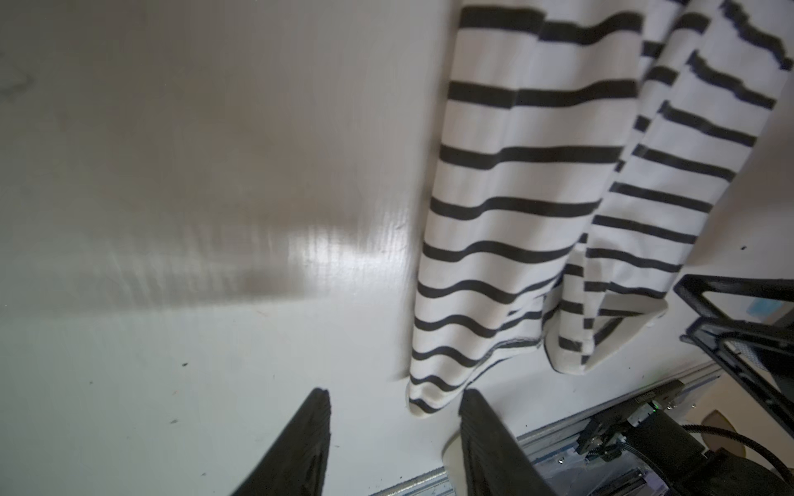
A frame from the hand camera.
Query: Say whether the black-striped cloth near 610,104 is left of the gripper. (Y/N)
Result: N
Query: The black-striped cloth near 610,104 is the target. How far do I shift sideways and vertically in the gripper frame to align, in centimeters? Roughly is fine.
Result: You'd move 7 cm to the right and 9 cm up.
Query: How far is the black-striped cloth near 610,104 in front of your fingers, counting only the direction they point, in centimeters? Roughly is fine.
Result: 4 cm along the approach axis.
